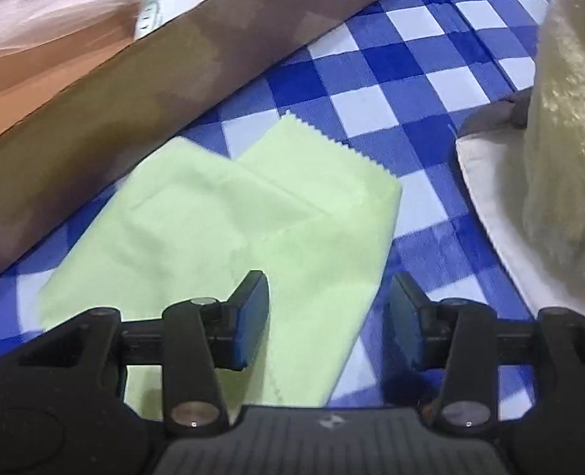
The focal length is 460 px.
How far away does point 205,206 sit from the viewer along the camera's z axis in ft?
0.60

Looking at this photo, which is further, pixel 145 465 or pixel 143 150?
pixel 143 150

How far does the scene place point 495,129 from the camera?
0.620 ft

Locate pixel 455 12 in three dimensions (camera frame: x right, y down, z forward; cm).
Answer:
(10.2, -14.0, 25.2)

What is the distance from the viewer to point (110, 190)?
20.1cm

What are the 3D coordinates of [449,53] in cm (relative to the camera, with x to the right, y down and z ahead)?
(8.9, -10.3, 23.7)

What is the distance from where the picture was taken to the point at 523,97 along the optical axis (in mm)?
190

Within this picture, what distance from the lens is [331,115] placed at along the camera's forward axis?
0.720 ft

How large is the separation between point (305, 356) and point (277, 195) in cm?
6.6

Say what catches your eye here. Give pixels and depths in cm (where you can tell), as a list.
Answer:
- clear plastic bag (22, 23)
- light green cloth (244, 233): 18.4 cm
- cardboard box (195, 72): 18.8 cm

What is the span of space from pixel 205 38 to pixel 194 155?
50 millimetres

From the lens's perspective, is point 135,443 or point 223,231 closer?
point 135,443

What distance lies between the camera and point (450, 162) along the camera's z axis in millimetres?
208

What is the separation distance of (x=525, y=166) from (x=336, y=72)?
0.363 ft

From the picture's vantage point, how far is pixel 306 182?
0.666 feet

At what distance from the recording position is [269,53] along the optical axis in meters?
0.22

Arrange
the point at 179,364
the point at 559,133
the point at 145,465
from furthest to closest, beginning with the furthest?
the point at 559,133 > the point at 179,364 > the point at 145,465

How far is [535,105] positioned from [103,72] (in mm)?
159
